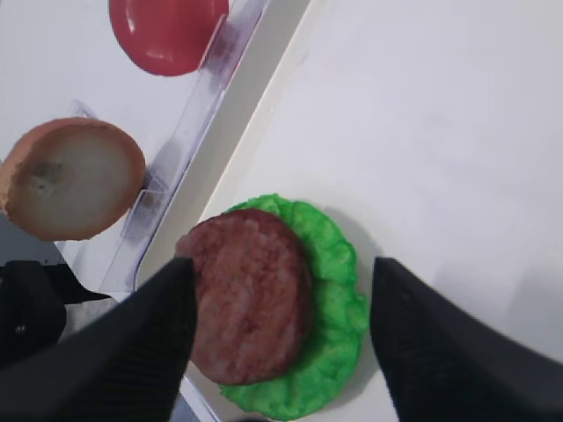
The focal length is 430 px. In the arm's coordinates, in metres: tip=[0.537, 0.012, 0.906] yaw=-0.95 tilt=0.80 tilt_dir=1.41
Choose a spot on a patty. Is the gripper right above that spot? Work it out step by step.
Patty: pixel (255, 298)
Going straight down, the gripper lands at: (416, 276)
Error right in the image ~ -0.063 m
Error up in the image ~ -0.012 m
Image right, in the arm's axes = (cos(yaw), sin(yaw)) = (cos(-0.95), sin(-0.95)) = (0.582, -0.813)
Image up, in the arm's axes = (-sin(yaw), cos(yaw)) = (0.813, 0.582)
Move = error right * image right + error up * image up = -0.063 * (0.582, -0.813) + (-0.012) * (0.813, 0.582) = (-0.046, 0.044) m
New position = tip + move = (0.537, 0.012) + (-0.046, 0.044) = (0.491, 0.056) m
Distance to move = sqrt((-0.046)**2 + 0.044**2) = 0.064 m
Lined up (within 0.02 m)? 0.064 >= 0.02, so no
